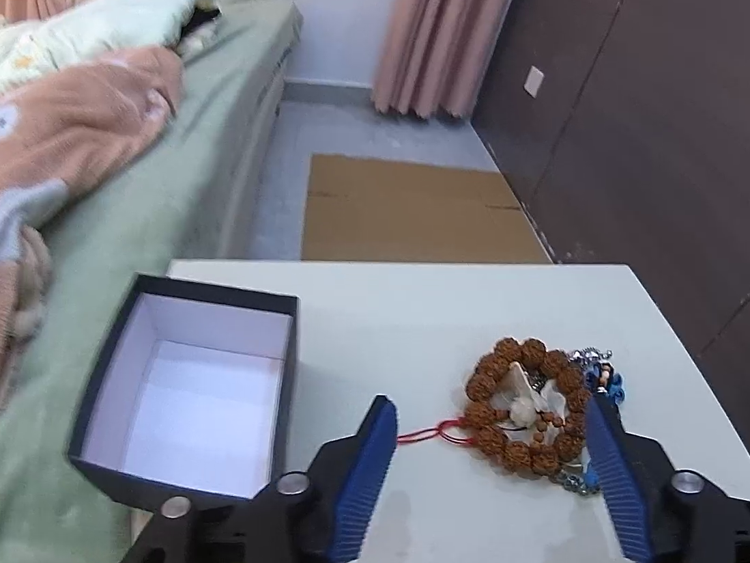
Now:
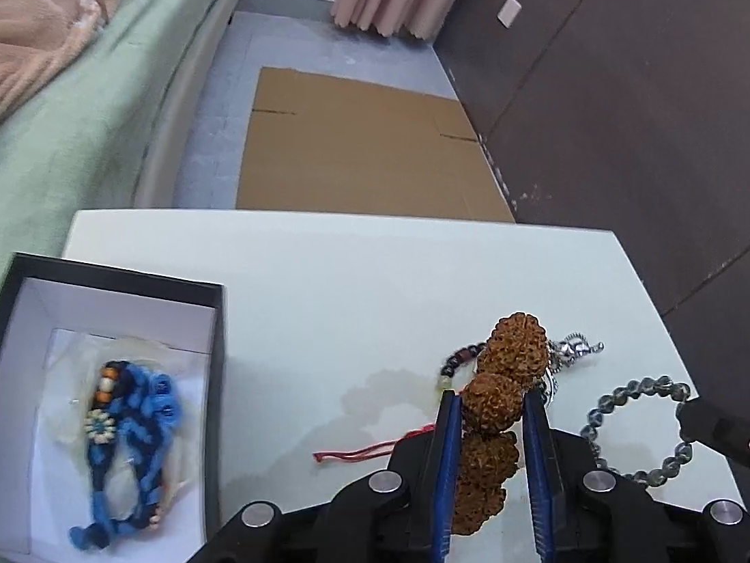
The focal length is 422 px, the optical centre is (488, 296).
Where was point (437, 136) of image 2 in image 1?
[482, 207]
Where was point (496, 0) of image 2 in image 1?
[521, 71]
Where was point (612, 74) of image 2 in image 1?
[632, 127]
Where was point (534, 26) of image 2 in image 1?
[558, 92]
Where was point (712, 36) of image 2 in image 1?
[713, 73]
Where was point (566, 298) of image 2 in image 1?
[582, 322]
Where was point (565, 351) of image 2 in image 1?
[575, 358]
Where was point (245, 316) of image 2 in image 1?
[313, 337]
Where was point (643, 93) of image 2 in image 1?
[662, 141]
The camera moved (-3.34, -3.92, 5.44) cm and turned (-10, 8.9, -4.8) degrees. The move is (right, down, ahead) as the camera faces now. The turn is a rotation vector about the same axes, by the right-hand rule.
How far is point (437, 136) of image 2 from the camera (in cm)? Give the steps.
Match in image 1: (482, 207)
Lens distortion: too large to triangulate
Estimated depth ≈ 116.9 cm
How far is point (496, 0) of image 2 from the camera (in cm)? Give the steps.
Match in image 1: (521, 71)
Lens distortion: too large to triangulate
Estimated depth ≈ 117.1 cm
